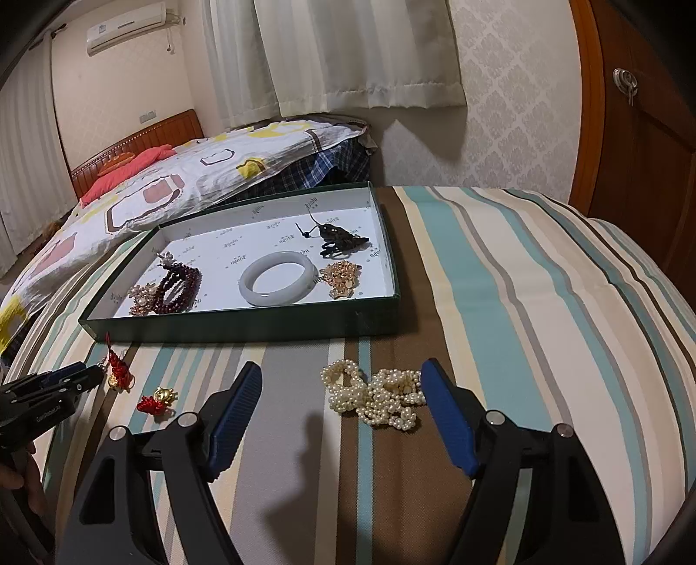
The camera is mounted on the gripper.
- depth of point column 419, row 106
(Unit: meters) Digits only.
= 0.573
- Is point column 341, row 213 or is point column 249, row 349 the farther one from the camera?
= point column 341, row 213
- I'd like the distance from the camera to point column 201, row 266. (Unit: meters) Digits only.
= 0.284
